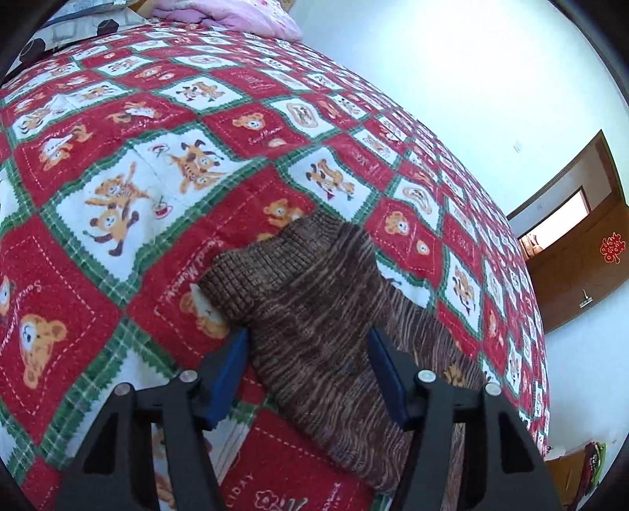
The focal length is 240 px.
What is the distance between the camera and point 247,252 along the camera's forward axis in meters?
0.131

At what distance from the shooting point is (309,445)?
9.4cm

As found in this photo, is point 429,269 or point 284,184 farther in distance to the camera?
point 429,269

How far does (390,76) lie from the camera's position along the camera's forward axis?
134.7 centimetres

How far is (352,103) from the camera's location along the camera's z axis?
419 mm

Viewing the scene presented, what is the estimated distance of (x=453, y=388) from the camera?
2.41 inches

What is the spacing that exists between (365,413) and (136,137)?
0.241 meters

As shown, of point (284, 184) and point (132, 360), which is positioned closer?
point (132, 360)

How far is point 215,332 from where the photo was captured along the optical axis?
107 millimetres

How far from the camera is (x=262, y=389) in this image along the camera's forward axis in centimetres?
10.2

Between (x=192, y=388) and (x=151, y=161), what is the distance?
0.148 metres

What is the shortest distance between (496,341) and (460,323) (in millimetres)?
106

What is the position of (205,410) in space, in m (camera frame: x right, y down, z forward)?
(-0.030, 0.043, 0.058)

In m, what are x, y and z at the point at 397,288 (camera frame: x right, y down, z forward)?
(0.068, 0.016, 0.173)

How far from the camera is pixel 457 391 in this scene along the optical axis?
0.062 m

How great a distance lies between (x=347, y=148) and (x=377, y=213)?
112 millimetres

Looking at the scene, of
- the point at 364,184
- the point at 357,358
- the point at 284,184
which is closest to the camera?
the point at 357,358
